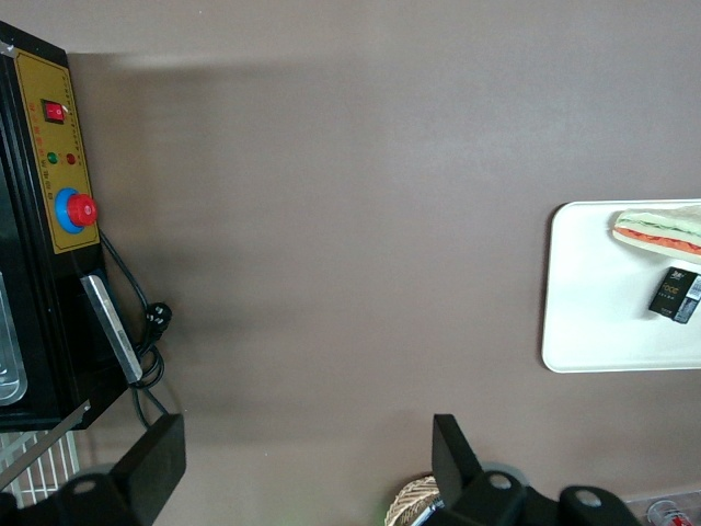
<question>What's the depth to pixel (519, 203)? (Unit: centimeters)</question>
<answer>59.3</answer>
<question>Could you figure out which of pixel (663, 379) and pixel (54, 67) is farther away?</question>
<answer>pixel (663, 379)</answer>
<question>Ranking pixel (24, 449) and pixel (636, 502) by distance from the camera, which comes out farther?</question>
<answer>pixel (636, 502)</answer>
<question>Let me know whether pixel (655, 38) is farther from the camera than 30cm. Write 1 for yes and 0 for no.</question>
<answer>1</answer>
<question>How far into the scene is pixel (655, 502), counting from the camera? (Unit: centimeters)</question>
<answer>69.3</answer>
